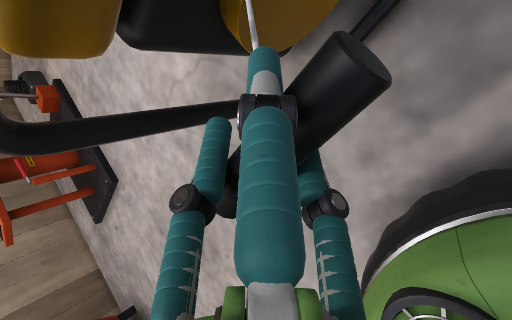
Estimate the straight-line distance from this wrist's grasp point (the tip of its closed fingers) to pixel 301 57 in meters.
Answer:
0.50

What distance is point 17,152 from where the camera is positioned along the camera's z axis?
220 millimetres

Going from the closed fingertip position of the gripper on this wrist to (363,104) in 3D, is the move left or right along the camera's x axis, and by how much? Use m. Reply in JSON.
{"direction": "right", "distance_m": 0.033}

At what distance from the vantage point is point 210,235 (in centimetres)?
96.0

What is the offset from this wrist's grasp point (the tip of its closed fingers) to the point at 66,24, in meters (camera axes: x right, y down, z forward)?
(-0.153, -0.090, 0.085)

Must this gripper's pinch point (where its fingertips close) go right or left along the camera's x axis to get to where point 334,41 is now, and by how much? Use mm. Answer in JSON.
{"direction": "right", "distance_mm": 22}

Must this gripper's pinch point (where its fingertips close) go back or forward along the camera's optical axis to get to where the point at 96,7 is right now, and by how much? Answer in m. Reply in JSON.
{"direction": "forward", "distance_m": 0.088}

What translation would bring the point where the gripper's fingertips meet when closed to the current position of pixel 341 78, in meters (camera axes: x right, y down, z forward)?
(0.024, -0.007, -0.047)

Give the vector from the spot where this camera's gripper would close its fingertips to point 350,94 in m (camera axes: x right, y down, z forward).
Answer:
(0.027, -0.003, -0.045)

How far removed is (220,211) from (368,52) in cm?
9.7

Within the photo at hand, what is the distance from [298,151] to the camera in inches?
4.12

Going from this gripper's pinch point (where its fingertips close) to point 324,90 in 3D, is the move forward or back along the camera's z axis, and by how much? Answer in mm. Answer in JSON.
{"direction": "back", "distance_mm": 42}

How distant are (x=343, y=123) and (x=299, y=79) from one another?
0.072 feet

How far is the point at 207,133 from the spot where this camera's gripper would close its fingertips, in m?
0.03

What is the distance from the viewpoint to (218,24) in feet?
1.17

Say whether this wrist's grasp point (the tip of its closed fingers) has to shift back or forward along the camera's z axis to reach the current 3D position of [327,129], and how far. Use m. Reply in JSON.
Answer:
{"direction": "back", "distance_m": 0.033}

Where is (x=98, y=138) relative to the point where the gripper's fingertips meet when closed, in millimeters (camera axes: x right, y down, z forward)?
(-159, -4, 140)

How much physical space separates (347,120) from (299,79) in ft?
0.07

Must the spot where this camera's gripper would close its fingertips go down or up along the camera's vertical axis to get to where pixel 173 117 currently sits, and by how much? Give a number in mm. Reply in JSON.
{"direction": "up", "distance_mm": 34}

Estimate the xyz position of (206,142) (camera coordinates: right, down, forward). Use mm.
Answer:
(-24, -8, 129)
